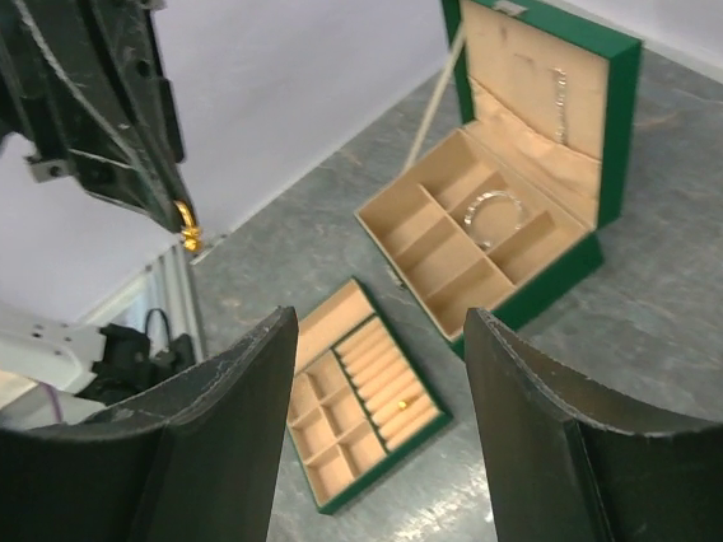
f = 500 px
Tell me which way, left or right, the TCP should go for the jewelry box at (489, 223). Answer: Right, no doubt.
